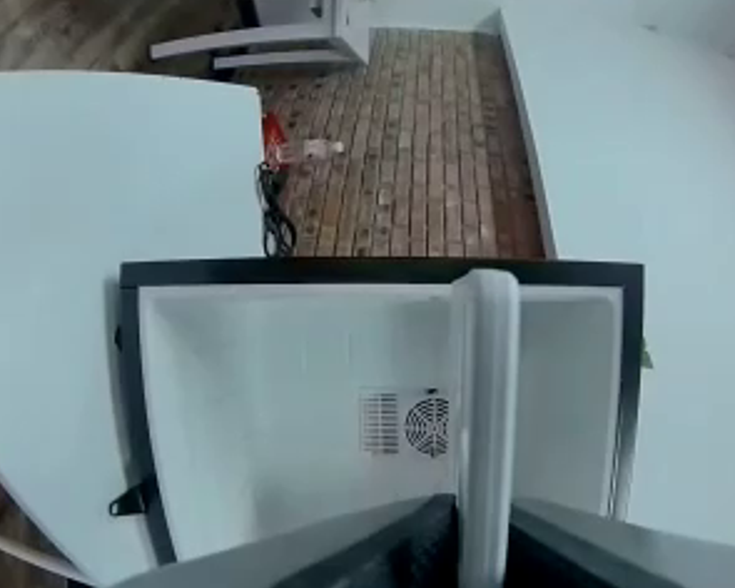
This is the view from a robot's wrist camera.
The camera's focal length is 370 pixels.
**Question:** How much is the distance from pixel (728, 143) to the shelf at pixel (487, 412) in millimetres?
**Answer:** Measured in 3D, the distance from pixel (728, 143) to the shelf at pixel (487, 412) is 2006 mm.

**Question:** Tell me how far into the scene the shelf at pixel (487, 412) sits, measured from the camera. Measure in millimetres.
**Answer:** Measured from the camera, the shelf at pixel (487, 412) is 75 mm away.

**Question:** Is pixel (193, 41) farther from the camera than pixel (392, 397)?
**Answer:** Yep.

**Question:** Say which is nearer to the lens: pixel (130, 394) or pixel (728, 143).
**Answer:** Of pixel (130, 394) and pixel (728, 143), the lower depth value goes to pixel (130, 394).

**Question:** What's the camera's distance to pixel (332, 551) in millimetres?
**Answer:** Pixel (332, 551) sits 74 mm from the camera.

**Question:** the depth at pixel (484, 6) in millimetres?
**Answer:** Pixel (484, 6) appears at a camera distance of 1712 mm.

